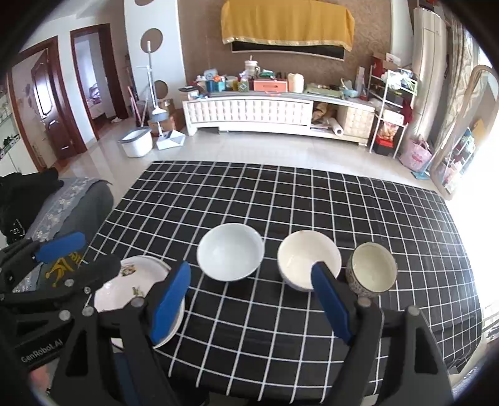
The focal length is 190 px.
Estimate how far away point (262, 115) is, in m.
1.484
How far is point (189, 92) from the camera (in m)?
1.341
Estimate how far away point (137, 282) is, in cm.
30.0
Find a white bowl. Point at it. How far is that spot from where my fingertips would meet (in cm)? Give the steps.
Where the fingertips would meet: pixel (252, 264), depth: about 12.9 cm
White bowl: pixel (231, 250), depth: about 35.4 cm
Ahead = object depth - fingertip depth = 35.4 - 12.9 = 22.5 cm
Right of the fingertips: about -3.8 cm
Down from the fingertips: about 3.6 cm
Total distance = sqrt(ahead^2 + right^2 + down^2) = sqrt(22.5^2 + (-3.8)^2 + 3.6^2) = 23.1 cm
